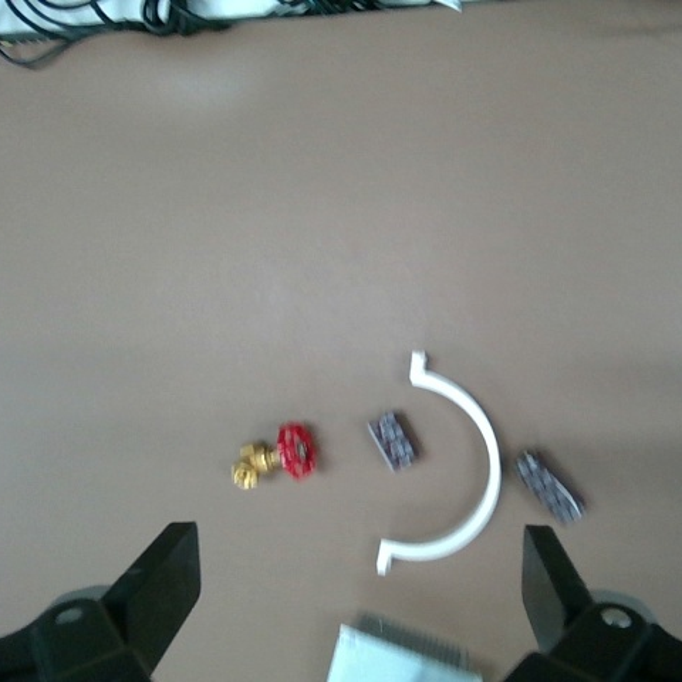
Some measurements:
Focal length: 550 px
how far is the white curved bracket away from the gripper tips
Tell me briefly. 33.9 cm in a straight line.
